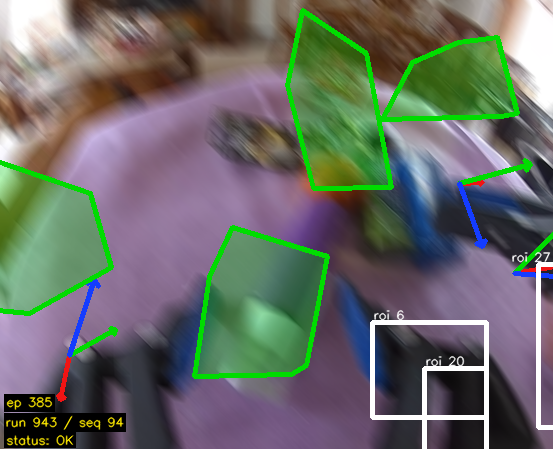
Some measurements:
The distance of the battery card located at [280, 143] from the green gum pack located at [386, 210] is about 0.096 m.
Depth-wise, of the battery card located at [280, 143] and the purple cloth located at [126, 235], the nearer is the purple cloth.
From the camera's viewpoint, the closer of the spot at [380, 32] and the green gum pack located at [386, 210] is the green gum pack located at [386, 210].
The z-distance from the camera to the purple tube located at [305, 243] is 0.123 m.
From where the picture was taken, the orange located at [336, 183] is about 0.138 m away.
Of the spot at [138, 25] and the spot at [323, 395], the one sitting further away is the spot at [138, 25].
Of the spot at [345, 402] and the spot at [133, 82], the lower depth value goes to the spot at [345, 402].
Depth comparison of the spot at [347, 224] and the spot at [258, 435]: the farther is the spot at [347, 224].
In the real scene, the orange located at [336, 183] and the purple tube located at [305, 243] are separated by 0.040 m, point to point.
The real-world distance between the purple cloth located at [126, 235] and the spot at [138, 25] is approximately 2.107 m.
